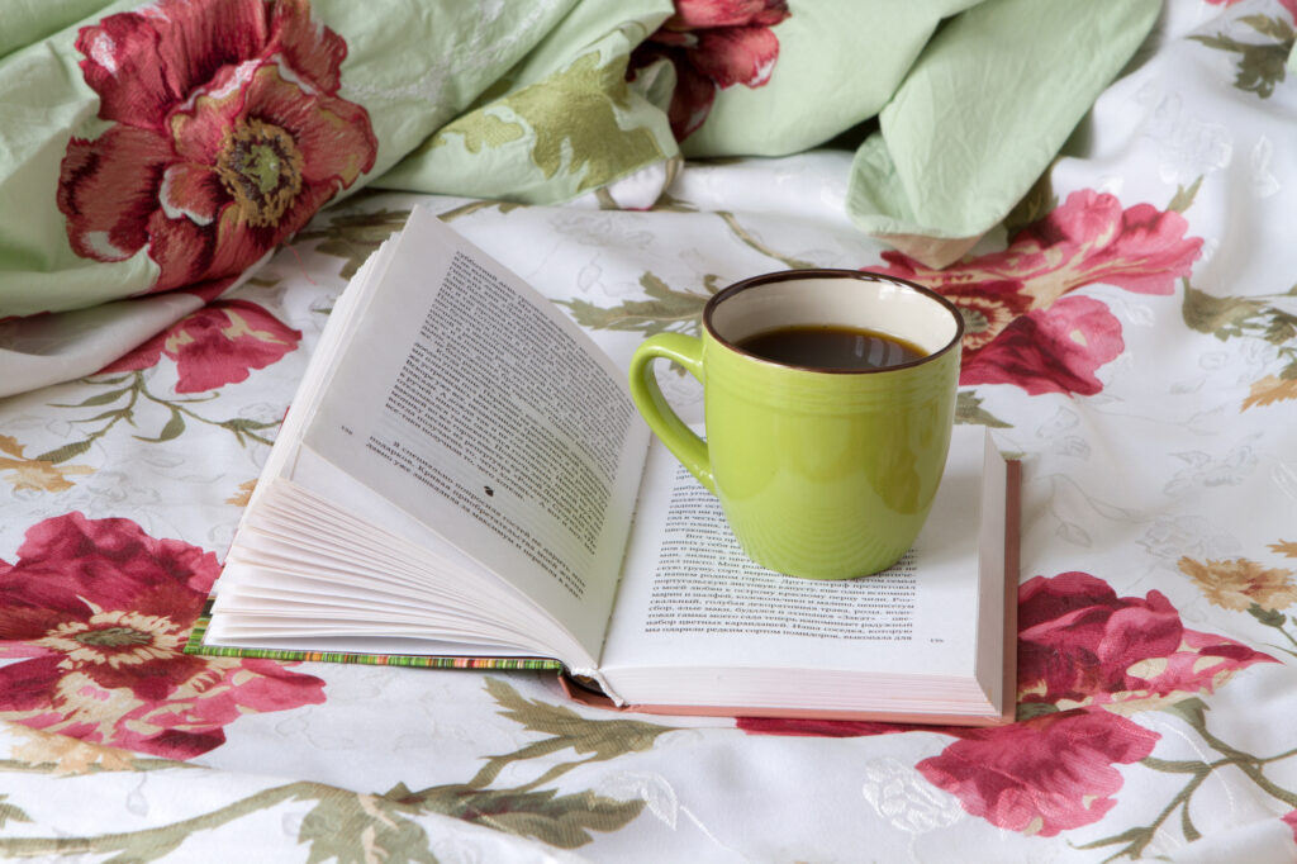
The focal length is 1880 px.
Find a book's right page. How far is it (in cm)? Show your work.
Location: (807, 622)
Opposite edges: (616, 613), (1002, 598)
Size in pixels = √((1002 − 616)² + (613 − 598)²) = 386 px
True size ≈ 12.2 cm
Depth = focal length × true size / size in pixels = 1880 × 12.2 / 386 = 59.4 cm
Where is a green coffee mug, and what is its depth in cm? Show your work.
Location: (815, 418)
Opposite edges: (745, 280), (893, 563)
Size in pixels = √((893 − 745)² + (563 − 280)²) = 319 px
True size ≈ 10.2 cm
Depth = focal length × true size / size in pixels = 1880 × 10.2 / 319 = 60.1 cm
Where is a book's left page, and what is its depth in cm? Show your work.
Location: (450, 463)
Opposite edges: (373, 641), (528, 286)
Size in pixels = √((528 − 373)² + (641 − 286)²) = 387 px
True size ≈ 12.6 cm
Depth = focal length × true size / size in pixels = 1880 × 12.6 / 387 = 61.2 cm
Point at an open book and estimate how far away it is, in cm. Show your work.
Location: (578, 527)
Opposite edges: (279, 436), (1012, 656)
Size in pixels = √((1012 − 279)² + (656 − 436)²) = 765 px
True size ≈ 24.4 cm
Depth = focal length × true size / size in pixels = 1880 × 24.4 / 765 = 60.0 cm
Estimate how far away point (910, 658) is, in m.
0.57
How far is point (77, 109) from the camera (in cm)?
78.7
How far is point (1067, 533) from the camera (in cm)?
65.5
